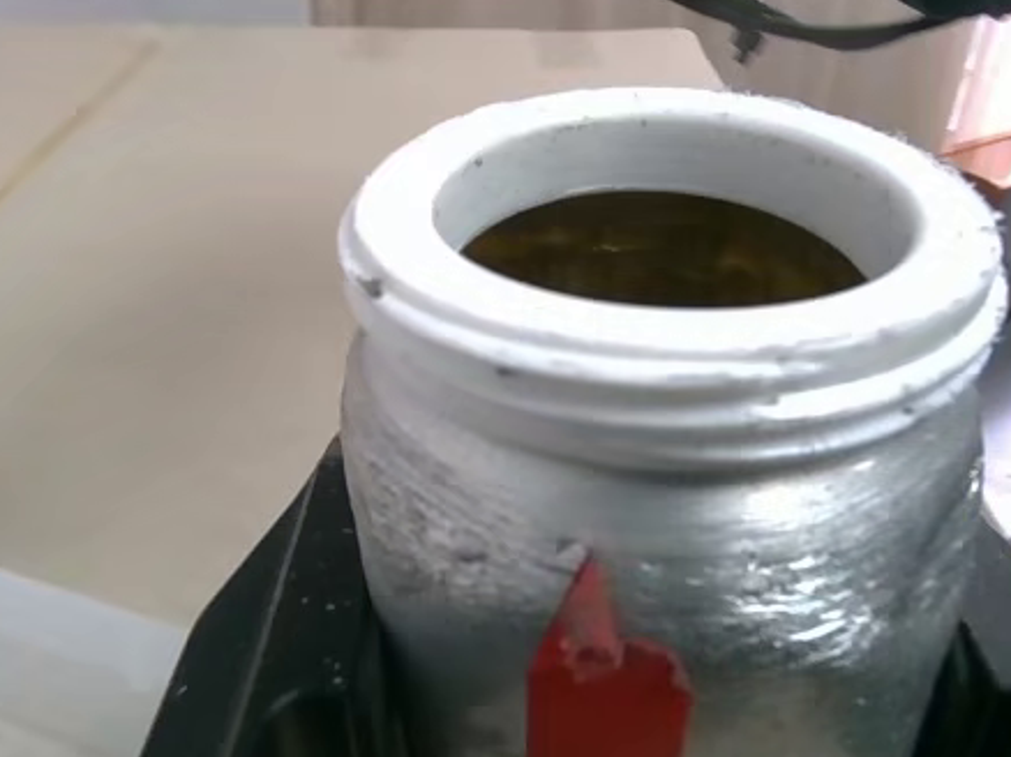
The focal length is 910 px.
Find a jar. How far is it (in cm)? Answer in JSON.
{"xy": [762, 467], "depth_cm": 5.1}
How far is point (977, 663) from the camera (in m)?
0.061
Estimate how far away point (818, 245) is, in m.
0.068
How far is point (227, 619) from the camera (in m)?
0.064
